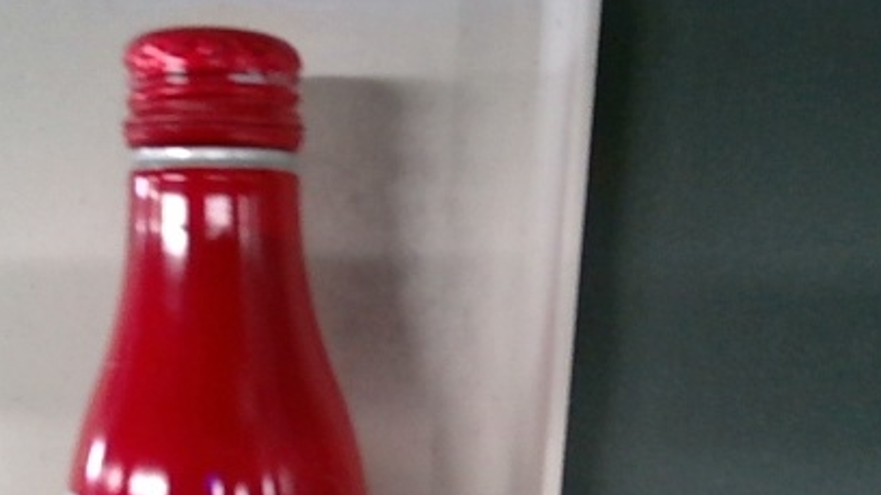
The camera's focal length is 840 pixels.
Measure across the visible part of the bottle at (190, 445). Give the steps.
True span: about 4.5 cm
Edge pixels: (78, 445), (355, 445)
Apparent span = 355 - 78 = 277 px
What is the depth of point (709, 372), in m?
0.146
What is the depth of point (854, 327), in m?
0.140
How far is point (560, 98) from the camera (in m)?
0.145
